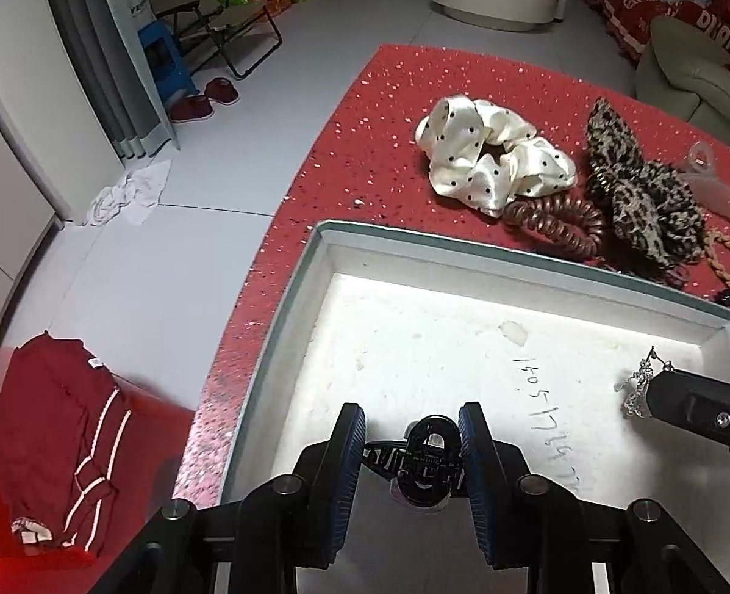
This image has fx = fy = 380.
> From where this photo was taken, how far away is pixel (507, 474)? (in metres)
0.078 m
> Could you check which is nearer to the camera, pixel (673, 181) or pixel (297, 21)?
pixel (673, 181)
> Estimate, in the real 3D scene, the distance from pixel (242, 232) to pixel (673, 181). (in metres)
0.941 m
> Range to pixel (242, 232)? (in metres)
0.948 m
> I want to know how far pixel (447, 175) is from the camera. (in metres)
0.185 m
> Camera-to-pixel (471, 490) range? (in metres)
0.085 m
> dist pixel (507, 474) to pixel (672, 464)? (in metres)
0.116 m
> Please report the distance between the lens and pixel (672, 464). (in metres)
0.115 m
